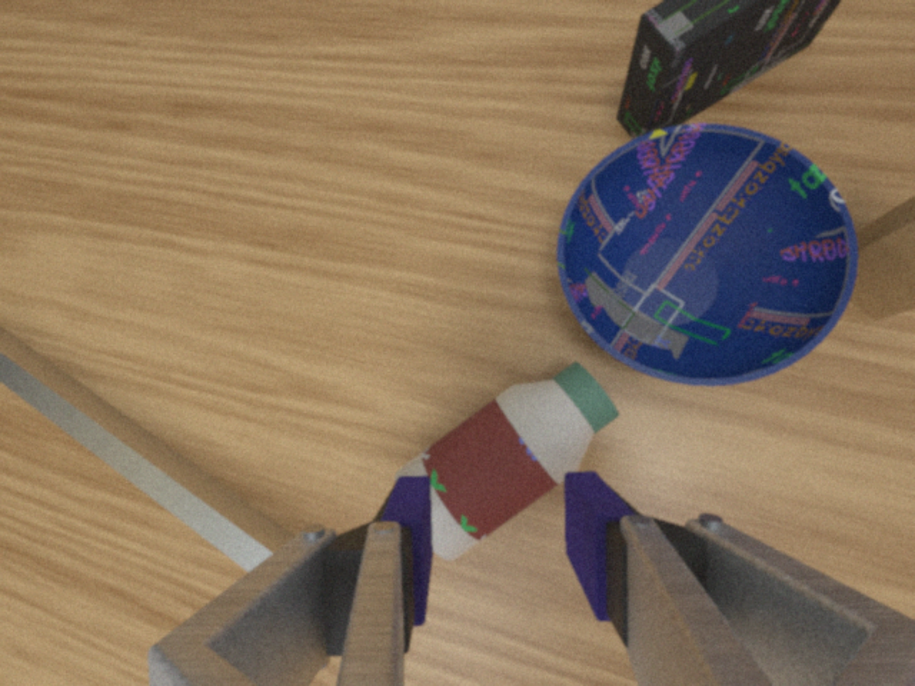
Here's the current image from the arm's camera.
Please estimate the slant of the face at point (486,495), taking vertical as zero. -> 69°
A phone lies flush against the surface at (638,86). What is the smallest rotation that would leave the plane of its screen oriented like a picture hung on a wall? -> 0°
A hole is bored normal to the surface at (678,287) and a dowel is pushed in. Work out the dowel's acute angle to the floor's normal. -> 0°
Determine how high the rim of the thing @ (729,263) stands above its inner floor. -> 4 cm
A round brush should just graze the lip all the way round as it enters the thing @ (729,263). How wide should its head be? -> 10 cm
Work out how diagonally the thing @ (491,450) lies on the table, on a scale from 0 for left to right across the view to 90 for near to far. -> 36°
